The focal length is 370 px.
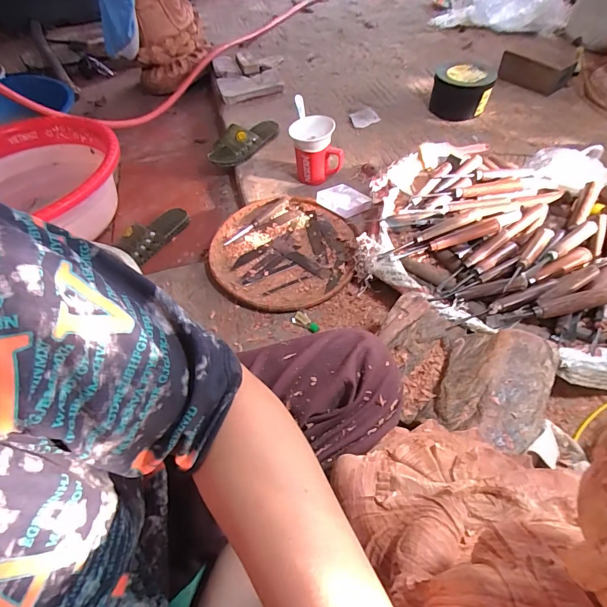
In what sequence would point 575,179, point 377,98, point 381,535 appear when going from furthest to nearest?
point 377,98 > point 575,179 > point 381,535

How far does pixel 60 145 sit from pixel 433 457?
1.118 metres

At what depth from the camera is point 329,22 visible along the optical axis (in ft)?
5.147

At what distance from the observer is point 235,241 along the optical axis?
0.753 metres

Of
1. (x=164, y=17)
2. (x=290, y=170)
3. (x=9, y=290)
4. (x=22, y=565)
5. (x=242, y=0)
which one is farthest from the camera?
(x=242, y=0)

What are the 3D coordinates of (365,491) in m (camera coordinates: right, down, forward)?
(0.049, 0.149, 0.293)

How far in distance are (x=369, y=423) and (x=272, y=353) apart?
125mm

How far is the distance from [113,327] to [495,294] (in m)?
0.519

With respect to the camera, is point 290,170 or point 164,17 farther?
point 164,17

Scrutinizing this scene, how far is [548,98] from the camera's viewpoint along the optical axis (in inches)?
39.55

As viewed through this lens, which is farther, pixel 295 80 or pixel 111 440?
pixel 295 80

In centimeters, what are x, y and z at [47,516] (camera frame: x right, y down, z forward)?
(-12.8, 10.7, 17.9)

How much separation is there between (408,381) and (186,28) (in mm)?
1417

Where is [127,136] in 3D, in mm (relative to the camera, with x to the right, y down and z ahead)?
(-570, -539, 1167)

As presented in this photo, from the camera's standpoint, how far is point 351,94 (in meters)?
1.135

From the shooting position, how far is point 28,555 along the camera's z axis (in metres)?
0.171

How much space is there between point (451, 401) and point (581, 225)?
405mm

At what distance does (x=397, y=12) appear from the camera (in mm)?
1543

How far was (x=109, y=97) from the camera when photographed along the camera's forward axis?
135.5 cm

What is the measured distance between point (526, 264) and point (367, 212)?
332mm

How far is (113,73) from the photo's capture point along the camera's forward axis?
1.436 metres

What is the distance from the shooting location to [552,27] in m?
1.259

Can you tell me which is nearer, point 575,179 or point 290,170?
point 575,179
